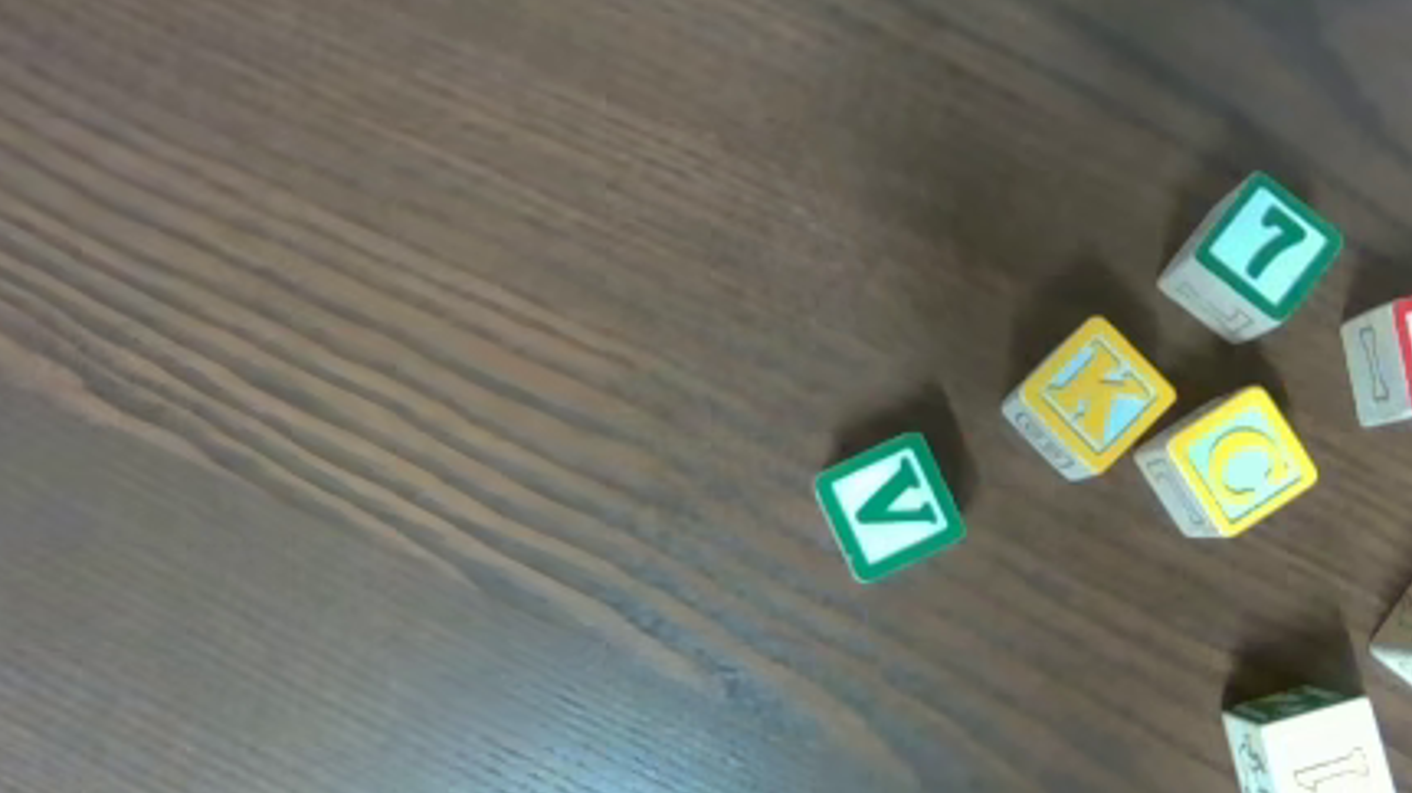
<question>How wide is the yellow-faced cube near 1089,401 from the gripper's point of view? (in cm) Leave out the unit.</question>
<answer>3.4</answer>
<question>Depth reading at the yellow-faced cube near 1089,401? (in cm) Leave out the unit.</question>
<answer>27.1</answer>
